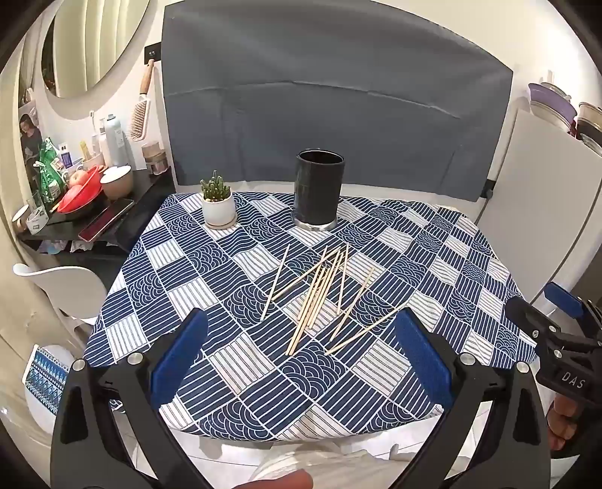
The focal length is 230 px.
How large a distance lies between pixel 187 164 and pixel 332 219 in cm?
47.7

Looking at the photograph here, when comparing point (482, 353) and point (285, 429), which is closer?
point (285, 429)

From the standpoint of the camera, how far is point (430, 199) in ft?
2.482

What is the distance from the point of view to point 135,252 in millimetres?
431

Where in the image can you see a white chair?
[64, 289]

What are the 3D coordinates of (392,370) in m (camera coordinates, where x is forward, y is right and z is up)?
(0.292, 0.139, -0.187)

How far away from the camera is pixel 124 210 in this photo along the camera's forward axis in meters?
0.432

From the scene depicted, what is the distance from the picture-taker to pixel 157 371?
6.1cm

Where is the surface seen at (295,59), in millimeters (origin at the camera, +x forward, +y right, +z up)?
(457, -11, 478)

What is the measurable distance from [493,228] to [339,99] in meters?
0.811

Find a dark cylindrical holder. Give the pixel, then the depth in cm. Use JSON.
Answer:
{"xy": [319, 188], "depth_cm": 47.2}

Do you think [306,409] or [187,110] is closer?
[306,409]

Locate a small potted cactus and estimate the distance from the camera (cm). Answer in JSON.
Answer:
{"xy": [217, 201], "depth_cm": 48.3}

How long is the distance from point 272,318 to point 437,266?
38.6 cm

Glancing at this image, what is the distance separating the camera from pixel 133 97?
445 millimetres

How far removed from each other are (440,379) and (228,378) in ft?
0.948

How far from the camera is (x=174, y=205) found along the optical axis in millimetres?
579

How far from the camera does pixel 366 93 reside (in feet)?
1.710

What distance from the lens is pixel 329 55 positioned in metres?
0.449

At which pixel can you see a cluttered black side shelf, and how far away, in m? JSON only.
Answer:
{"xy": [142, 215], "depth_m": 0.497}

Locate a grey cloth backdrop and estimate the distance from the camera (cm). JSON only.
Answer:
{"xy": [331, 105], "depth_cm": 54.6}
